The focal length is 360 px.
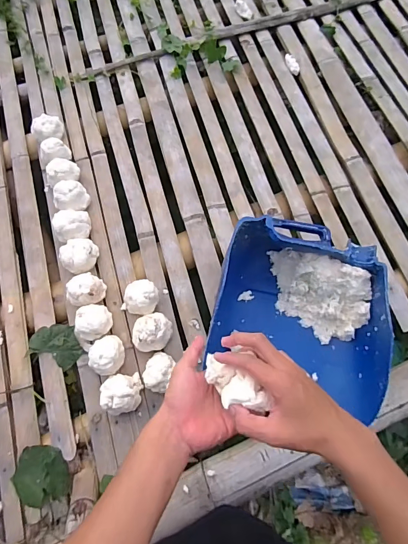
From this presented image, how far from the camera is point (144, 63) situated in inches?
36.04

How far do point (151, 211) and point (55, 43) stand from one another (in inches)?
23.79

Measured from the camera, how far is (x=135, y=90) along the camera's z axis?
2.931 feet

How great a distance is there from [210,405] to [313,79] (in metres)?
0.853

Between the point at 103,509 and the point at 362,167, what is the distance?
81.7 centimetres

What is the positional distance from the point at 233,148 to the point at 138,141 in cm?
23.5

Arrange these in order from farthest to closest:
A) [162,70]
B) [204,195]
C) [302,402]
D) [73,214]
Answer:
[162,70] > [204,195] > [73,214] > [302,402]

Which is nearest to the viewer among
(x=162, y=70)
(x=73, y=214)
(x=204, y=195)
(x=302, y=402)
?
(x=302, y=402)

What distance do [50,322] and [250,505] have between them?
86.3 centimetres

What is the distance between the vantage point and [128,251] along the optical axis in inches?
30.54

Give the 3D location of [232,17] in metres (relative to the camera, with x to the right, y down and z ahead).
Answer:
(0.081, -0.723, 0.958)

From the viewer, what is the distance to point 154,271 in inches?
30.09

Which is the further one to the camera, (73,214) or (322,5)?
(322,5)

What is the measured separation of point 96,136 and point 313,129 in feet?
1.769

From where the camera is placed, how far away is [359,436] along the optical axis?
40.5 cm

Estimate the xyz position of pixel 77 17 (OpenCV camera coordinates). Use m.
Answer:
(-0.369, -0.739, 0.960)

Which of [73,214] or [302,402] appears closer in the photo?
[302,402]

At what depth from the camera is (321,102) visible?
2.922 ft

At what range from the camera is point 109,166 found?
83.3 cm

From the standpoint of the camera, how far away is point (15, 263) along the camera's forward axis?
75.5 centimetres

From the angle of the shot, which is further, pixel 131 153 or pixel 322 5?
pixel 322 5

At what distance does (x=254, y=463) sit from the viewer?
0.638 metres

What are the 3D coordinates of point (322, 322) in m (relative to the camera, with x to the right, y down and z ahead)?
(0.224, 0.093, 0.704)
